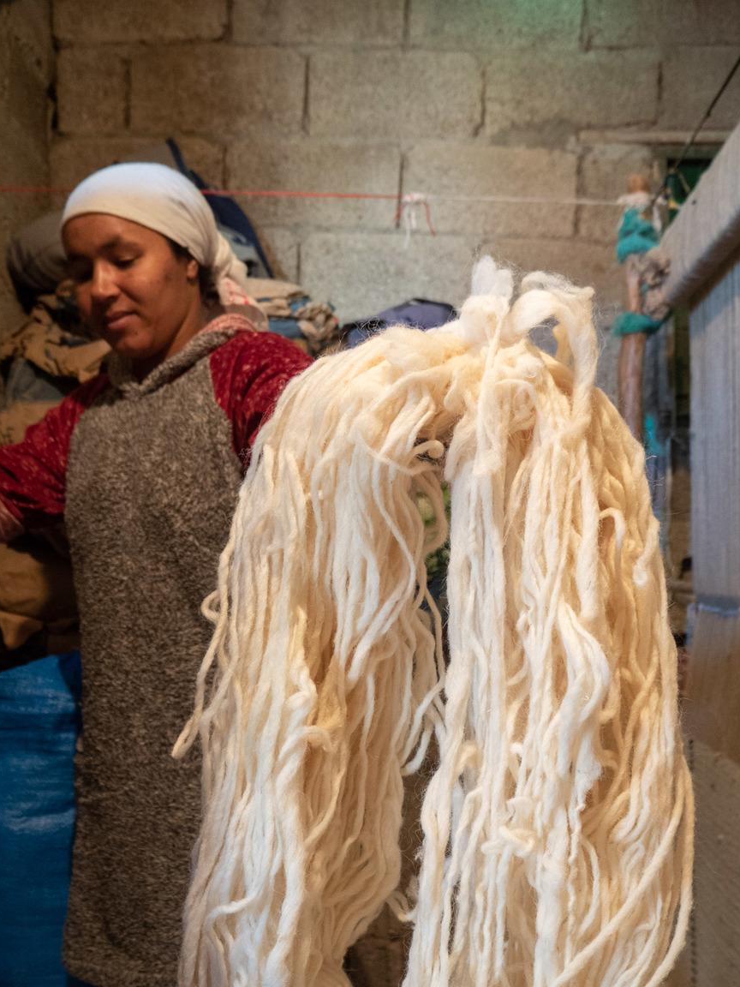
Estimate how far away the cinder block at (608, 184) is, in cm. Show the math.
Edge pixels: (610, 141), (610, 247)
Actual size: about 21.6 cm
Size in the image = 247 - 141 = 106 px
Focal length: about 770 px
Depth = focal length * actual size / size in the image = 770 * 21.6 / 106 = 156.9 cm
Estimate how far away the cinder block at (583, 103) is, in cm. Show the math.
Edge pixels: (484, 102), (660, 92)
Actual size: about 35.8 cm
Size in the image = sqrt((660 - 484)^2 + (102 - 92)^2) = 176 px
Depth = focal length * actual size / size in the image = 770 * 35.8 / 176 = 156.6 cm
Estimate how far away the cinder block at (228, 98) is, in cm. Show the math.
Edge pixels: (129, 87), (303, 96)
Actual size: about 35.8 cm
Size in the image = sqrt((303 - 129)^2 + (96 - 87)^2) = 174 px
Depth = focal length * actual size / size in the image = 770 * 35.8 / 174 = 158.4 cm
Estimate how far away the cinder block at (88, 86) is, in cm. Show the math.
Edge pixels: (92, 47), (92, 136)
Actual size: about 18.3 cm
Size in the image = 136 - 47 = 89 px
Depth = focal length * actual size / size in the image = 770 * 18.3 / 89 = 158.3 cm
